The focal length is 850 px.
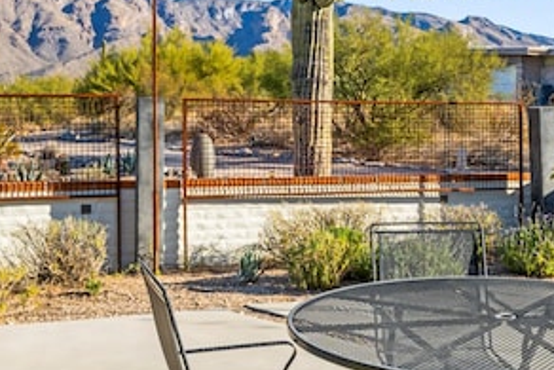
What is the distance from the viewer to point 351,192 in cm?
1005

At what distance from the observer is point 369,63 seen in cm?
2452

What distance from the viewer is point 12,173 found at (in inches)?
415

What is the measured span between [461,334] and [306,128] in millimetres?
7868

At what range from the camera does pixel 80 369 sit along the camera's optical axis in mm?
5528

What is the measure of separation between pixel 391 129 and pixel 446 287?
8102 mm

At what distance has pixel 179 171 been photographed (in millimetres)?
10650

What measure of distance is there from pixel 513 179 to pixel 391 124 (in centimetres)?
223

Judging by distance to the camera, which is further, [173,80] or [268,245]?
[173,80]

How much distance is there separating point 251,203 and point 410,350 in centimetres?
682

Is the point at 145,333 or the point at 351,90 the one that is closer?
the point at 145,333

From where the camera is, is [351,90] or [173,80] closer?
[351,90]

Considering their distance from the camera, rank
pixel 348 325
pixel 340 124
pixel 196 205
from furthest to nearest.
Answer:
pixel 340 124, pixel 196 205, pixel 348 325

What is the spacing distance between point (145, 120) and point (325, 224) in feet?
7.28

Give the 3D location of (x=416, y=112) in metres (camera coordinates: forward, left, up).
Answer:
(11.85, -1.97, 1.02)

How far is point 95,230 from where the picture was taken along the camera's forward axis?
8.86 meters

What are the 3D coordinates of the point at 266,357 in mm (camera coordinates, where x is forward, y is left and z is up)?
(5679, 60, -1127)

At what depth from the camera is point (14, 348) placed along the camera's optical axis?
241 inches

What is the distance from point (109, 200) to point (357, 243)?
111 inches

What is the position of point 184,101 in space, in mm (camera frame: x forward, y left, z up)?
(9606, 1022, 942)

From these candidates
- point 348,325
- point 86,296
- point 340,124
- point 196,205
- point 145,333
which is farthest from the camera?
point 340,124

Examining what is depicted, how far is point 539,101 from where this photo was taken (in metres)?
33.0

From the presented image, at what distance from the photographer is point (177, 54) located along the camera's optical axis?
95.7 ft
